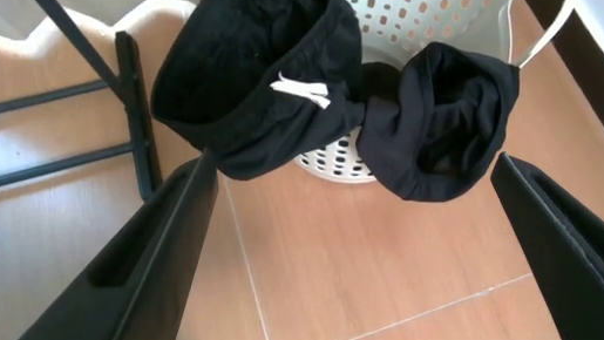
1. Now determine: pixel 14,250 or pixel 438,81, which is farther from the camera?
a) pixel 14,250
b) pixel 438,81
a) pixel 14,250
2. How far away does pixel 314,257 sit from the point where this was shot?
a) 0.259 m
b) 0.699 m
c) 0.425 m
b) 0.699 m
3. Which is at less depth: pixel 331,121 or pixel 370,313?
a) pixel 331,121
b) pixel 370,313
a) pixel 331,121
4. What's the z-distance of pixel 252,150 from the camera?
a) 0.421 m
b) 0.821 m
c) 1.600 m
a) 0.421 m
